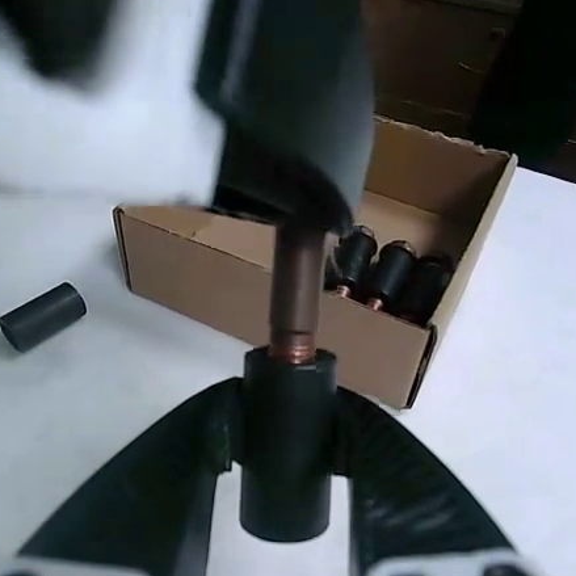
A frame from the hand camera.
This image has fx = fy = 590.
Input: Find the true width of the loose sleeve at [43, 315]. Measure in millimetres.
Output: 19mm
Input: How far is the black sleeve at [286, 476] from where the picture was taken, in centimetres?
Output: 12.5cm
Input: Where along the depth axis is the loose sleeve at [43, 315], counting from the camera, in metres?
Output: 0.269m
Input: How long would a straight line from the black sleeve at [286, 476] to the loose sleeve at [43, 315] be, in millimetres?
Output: 187mm
